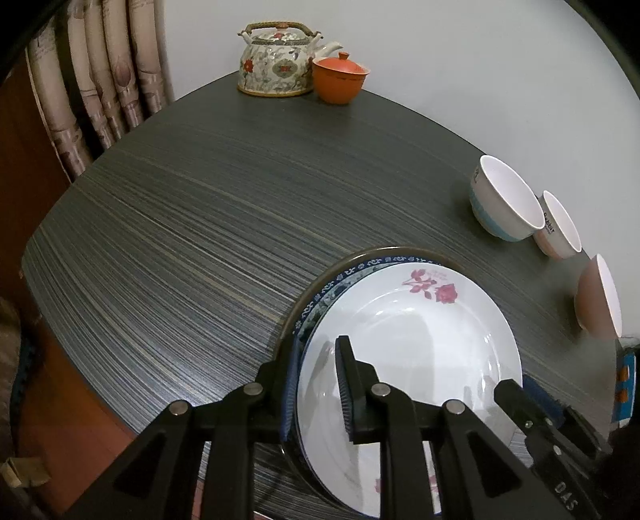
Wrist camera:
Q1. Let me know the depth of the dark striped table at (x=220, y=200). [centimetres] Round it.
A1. 20 cm

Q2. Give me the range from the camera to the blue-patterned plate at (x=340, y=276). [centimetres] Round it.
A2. 15 cm

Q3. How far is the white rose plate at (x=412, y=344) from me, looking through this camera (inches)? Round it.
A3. 6 in

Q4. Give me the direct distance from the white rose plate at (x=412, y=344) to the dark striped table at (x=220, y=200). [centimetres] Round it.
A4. 20 cm

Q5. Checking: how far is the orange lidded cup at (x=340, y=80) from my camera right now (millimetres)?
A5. 273 mm

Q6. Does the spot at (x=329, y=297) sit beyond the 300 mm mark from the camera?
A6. No

